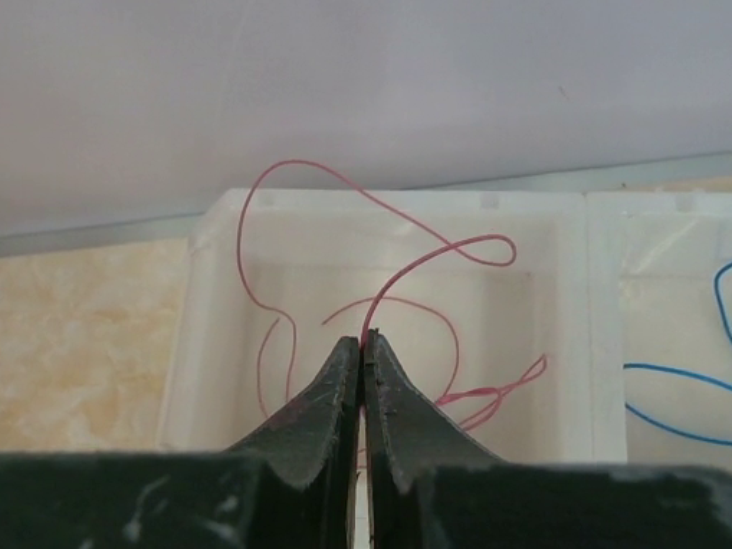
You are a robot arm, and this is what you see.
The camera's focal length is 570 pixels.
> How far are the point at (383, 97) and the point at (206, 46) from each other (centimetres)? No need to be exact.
Around 7 centimetres.
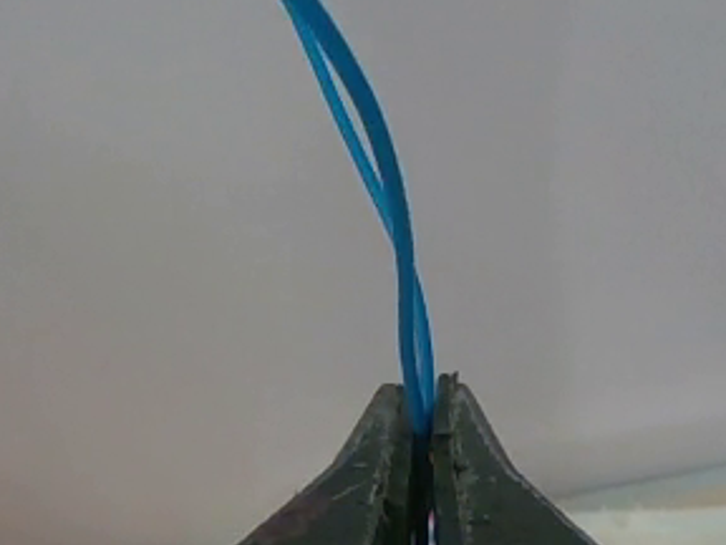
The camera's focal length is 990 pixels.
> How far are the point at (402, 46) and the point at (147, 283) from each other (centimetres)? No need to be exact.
Around 15 centimetres.
